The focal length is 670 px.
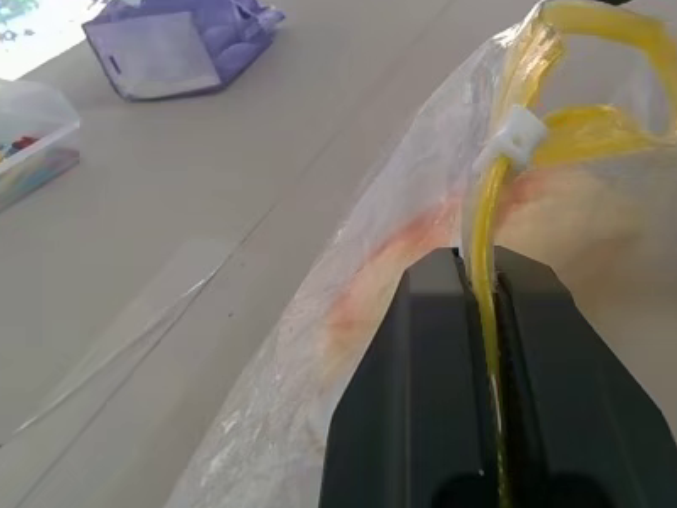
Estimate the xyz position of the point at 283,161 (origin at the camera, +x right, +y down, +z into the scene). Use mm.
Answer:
(-29, -49, 360)

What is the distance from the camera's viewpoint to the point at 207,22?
1.437 ft

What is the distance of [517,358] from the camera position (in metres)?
0.069

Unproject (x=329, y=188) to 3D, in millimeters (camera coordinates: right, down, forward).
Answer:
(-4, -31, 323)

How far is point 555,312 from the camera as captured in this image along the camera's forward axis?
0.074 metres

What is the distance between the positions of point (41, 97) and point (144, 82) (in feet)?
0.225

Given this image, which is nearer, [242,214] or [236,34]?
[242,214]

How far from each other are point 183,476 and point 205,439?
0.045 feet

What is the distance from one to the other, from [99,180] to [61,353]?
0.154 metres

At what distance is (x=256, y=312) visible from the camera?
0.267 metres

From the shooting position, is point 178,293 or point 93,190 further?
point 93,190

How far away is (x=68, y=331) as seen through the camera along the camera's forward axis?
29.4 cm

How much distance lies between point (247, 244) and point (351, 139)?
9.0 centimetres

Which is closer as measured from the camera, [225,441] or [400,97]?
[225,441]

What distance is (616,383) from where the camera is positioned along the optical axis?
66 mm

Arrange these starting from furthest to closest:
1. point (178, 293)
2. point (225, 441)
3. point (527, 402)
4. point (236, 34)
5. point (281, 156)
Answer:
1. point (236, 34)
2. point (281, 156)
3. point (178, 293)
4. point (225, 441)
5. point (527, 402)

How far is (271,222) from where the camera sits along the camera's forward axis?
31.5 centimetres

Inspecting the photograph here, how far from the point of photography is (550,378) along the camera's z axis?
6.6 cm

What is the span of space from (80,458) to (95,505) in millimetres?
24

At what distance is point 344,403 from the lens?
0.071m

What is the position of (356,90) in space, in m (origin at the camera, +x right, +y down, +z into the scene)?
(0.011, -0.100, 0.407)

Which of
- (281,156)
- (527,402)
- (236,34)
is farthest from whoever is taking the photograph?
(236,34)

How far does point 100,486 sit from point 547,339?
19.2 centimetres
